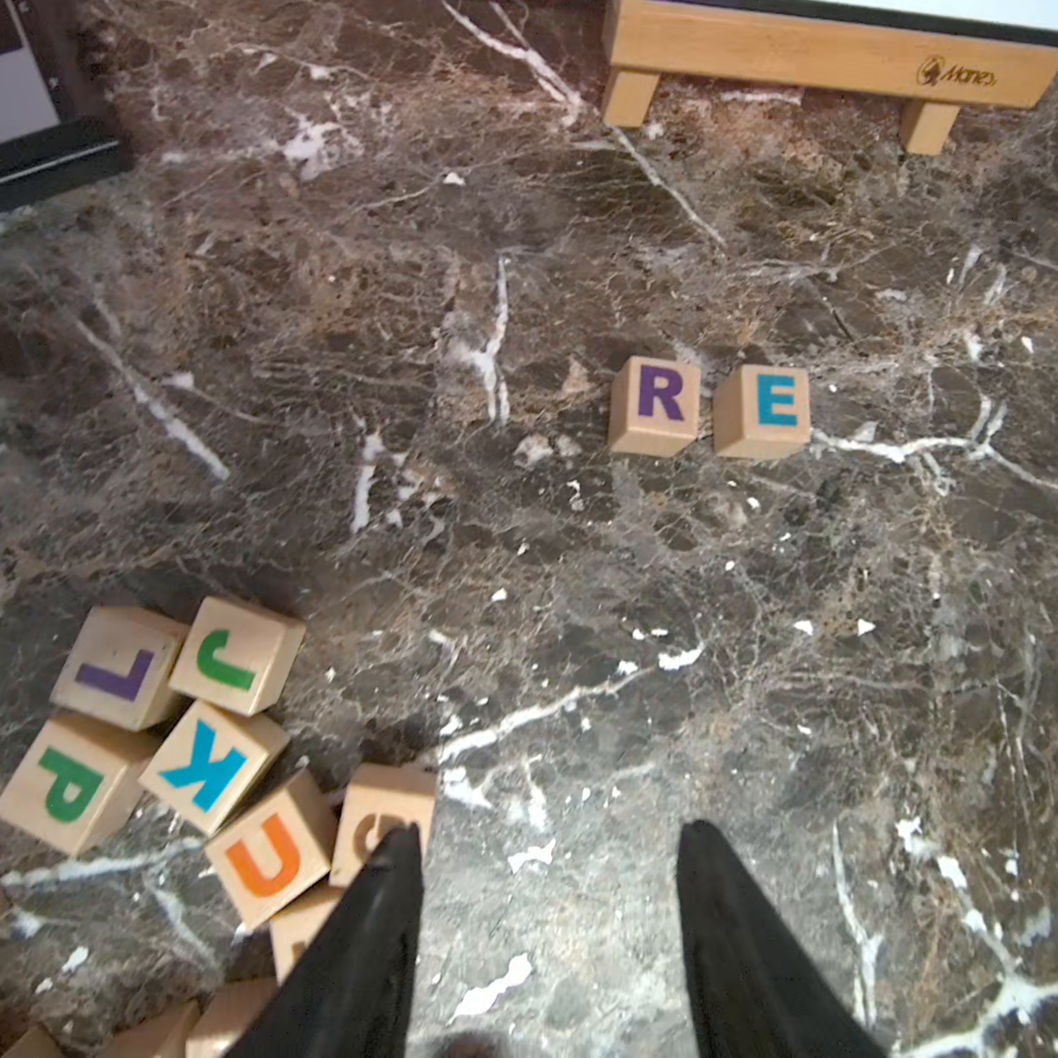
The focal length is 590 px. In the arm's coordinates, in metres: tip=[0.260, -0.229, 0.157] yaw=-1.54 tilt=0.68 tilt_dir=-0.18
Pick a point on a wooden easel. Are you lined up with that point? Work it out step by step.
Wooden easel: pixel (827, 55)
Going straight down, the gripper lands at: (480, 724)
Gap right in the picture ≈ 0.132 m
Gap up in the picture ≈ 0.247 m
Picture right, in the arm's axes = (cos(yaw), sin(yaw)) = (cos(-1.54), sin(-1.54)) = (0.031, -1.000)
Picture up, in the arm's axes = (-sin(yaw), cos(yaw)) = (1.000, 0.031)
Move = gap right · picture right + gap up · picture up = 0.132 · (0.031, -1.000) + 0.247 · (1.000, 0.031) = (0.251, -0.124) m
New position = tip + move = (0.260, -0.229) + (0.251, -0.124) = (0.511, -0.353) m
Length of the move = √(0.251² + (-0.124)²) = 0.280 m
Lined up (within 0.02 m)? 0.280 ≥ 0.02, so no
